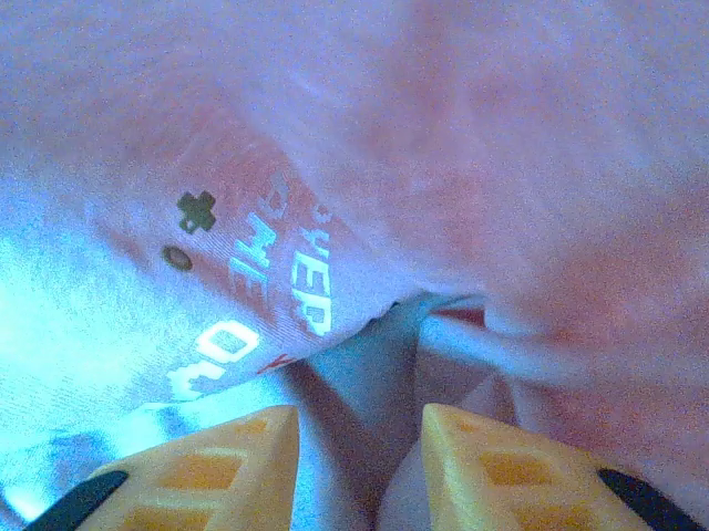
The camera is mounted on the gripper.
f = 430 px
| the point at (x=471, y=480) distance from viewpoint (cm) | 6 |
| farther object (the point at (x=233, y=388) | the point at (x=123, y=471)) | point at (x=233, y=388) |
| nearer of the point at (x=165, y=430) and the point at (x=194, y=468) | point at (x=194, y=468) |
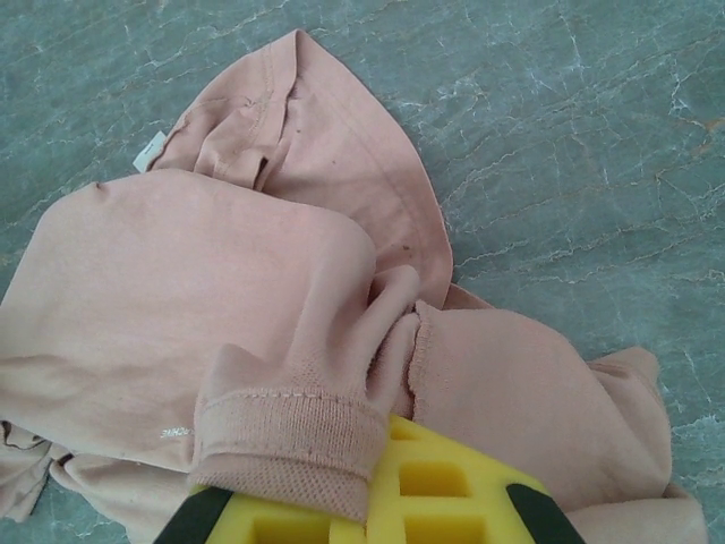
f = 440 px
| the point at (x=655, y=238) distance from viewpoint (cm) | 23 |
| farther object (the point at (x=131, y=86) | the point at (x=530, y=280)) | point at (x=131, y=86) |
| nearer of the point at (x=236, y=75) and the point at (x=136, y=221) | point at (x=136, y=221) |
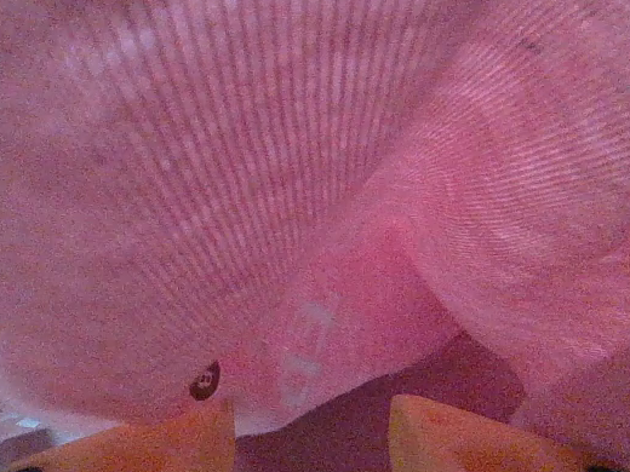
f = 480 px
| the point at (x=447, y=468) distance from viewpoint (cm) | 6 |
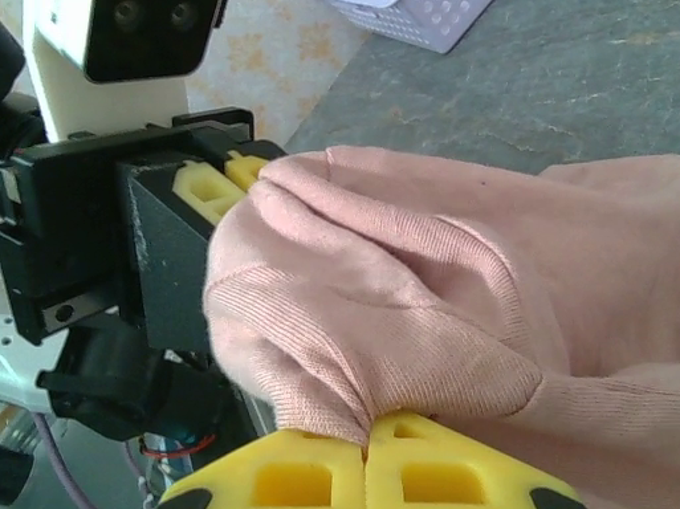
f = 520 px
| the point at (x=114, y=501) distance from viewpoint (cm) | 55 |
